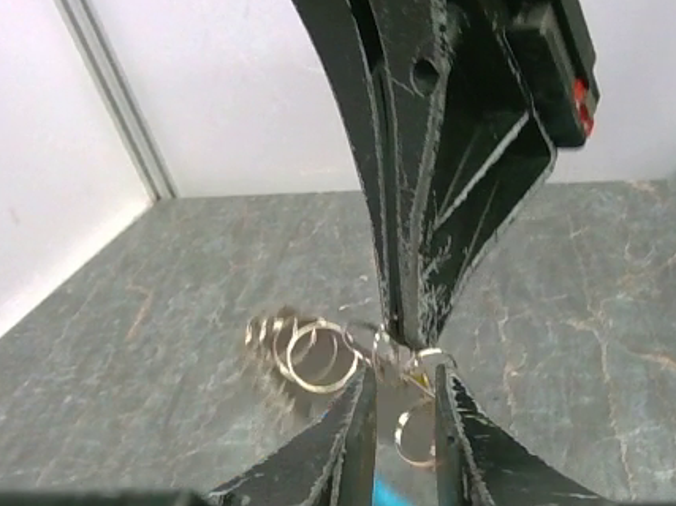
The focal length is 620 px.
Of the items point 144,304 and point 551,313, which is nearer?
point 551,313

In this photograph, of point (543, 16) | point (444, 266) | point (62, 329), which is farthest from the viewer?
point (62, 329)

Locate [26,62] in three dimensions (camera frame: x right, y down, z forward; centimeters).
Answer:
(-35.9, -22.0, 78.6)

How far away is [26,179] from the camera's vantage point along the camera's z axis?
0.776 m

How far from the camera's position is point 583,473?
0.364 meters

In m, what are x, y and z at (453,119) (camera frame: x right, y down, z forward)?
(0.035, -0.040, 0.186)

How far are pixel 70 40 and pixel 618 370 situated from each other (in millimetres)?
763

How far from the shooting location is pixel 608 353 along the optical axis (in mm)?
443

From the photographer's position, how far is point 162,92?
2.869ft

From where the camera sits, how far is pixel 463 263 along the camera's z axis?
198 millimetres

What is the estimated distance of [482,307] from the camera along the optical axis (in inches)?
20.75

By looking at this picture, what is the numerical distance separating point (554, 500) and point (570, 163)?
703 mm

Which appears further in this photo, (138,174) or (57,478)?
(138,174)

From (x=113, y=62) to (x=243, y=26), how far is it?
0.202 metres

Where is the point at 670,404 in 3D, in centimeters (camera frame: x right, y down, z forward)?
(22.4, 10.1, 38.8)

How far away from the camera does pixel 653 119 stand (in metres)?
0.654

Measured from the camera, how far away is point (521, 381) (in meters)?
0.442

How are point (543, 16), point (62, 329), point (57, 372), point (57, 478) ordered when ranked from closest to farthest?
point (543, 16)
point (57, 478)
point (57, 372)
point (62, 329)

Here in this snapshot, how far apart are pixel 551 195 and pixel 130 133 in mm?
581

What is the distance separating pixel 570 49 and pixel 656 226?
1.470ft

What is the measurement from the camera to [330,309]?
58.4 centimetres

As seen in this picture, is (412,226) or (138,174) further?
(138,174)

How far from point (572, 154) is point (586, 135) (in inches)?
21.62
